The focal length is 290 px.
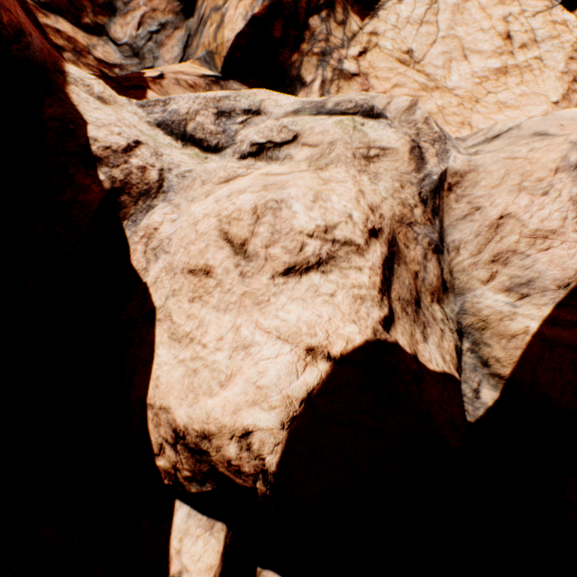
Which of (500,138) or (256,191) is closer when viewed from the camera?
(256,191)

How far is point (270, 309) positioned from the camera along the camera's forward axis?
2277 mm

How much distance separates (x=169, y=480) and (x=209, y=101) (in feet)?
20.4

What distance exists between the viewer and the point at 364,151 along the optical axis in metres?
3.91

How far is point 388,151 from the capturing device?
388cm

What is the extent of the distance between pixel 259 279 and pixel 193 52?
1512 cm

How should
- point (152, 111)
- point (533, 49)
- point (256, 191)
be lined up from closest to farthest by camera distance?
point (256, 191) < point (152, 111) < point (533, 49)

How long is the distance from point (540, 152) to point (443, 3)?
51.3 feet

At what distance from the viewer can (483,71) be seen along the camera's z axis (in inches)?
481

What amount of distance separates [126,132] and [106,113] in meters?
0.72

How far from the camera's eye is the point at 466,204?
11.7ft

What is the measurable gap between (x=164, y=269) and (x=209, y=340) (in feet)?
4.50

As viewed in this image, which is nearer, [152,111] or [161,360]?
[161,360]

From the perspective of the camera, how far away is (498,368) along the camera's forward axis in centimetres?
311

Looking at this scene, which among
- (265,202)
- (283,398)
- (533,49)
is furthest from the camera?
(533,49)

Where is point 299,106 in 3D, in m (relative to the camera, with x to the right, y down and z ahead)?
(0.19, -3.03, 4.82)

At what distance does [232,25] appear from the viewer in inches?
435

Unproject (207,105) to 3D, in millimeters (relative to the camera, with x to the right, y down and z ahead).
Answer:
(-1571, -3572, 5617)

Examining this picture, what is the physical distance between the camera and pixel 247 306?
2402 mm

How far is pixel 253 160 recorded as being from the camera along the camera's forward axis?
464cm

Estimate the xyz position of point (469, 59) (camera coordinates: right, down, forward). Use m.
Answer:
(7.77, -9.83, 12.41)

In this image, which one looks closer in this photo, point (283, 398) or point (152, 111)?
point (283, 398)

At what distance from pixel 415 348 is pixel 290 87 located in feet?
42.6
